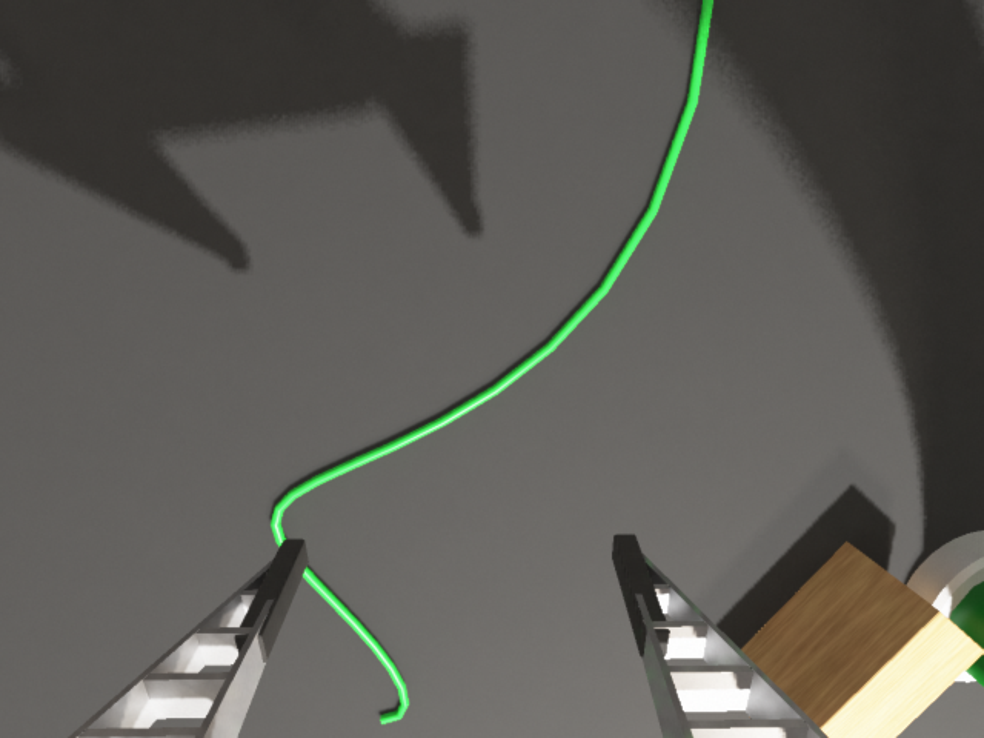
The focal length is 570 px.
What forward advance puts the fingertips level with the block? Answer: 75 millimetres
What forward advance puts the fingertips level with the spot at pixel (930, 417)? Answer: 140 millimetres
What forward advance puts the fingertips level with the spot at pixel (23, 308)? Answer: 84 millimetres
What forward advance puts the fingertips level with the spot at pixel (855, 199)? Answer: 142 millimetres
what's the in-plane offset to the block from the tool tip's line Answer: Right by 186 millimetres, down by 125 millimetres
Tell me whether the spot at pixel (930, 417) is left or right of the end effector. Answer: Right
